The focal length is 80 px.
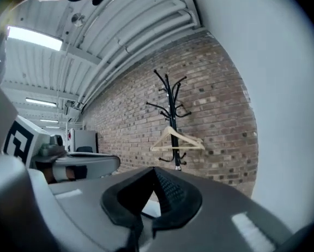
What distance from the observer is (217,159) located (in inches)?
22.76

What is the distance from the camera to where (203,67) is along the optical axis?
2.185 ft

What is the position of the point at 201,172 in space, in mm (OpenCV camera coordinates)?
(401, 409, 630)

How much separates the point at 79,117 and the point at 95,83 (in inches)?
115.95

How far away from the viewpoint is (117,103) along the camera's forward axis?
4.315 ft

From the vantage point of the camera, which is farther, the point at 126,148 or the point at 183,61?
the point at 126,148

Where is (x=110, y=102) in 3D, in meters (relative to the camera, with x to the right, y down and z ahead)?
(-0.894, -0.471, 1.448)

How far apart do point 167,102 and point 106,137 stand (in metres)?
1.332

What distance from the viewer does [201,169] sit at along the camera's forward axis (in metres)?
0.636

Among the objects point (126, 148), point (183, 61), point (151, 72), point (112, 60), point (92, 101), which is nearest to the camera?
point (183, 61)

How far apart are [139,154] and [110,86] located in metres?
1.521

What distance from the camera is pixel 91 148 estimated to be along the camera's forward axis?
3.729 feet

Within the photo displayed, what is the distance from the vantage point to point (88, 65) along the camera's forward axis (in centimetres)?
122.3

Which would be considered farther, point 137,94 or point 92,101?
point 92,101

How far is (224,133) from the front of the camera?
566 mm

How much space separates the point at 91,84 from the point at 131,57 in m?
1.526

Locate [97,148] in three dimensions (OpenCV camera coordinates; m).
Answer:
(-1.416, 0.534, 1.664)

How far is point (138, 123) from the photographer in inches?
40.49

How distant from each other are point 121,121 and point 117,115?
0.546ft

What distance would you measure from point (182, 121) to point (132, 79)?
3.310 ft

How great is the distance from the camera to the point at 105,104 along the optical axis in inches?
61.79

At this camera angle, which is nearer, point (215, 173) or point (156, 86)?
point (215, 173)

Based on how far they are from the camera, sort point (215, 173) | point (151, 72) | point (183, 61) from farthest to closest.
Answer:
point (151, 72) > point (183, 61) > point (215, 173)
